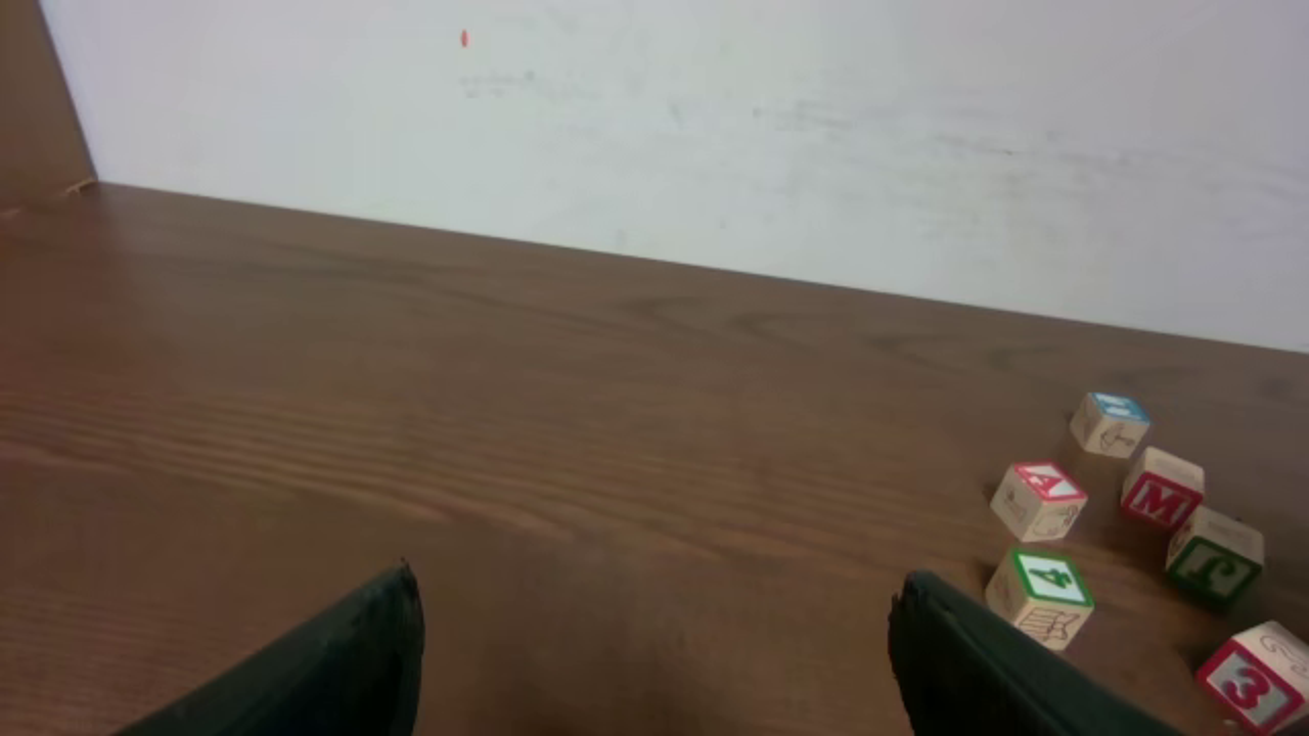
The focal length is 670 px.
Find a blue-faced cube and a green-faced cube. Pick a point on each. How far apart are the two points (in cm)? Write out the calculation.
Blue-faced cube: pixel (1111, 420), depth ≈ 41.9 cm
Green-faced cube: pixel (1037, 595), depth ≈ 28.5 cm
Difference in the image plane ≈ 14.0 cm
Depth difference = 41.9 − 28.5 = 13.4 cm
Distance = √(difference in the image plane² + depth difference²) = √(14.0² + 13.4²) = 19.4 cm
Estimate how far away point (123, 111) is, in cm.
57.9
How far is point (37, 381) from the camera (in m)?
0.37
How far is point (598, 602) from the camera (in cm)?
29.3
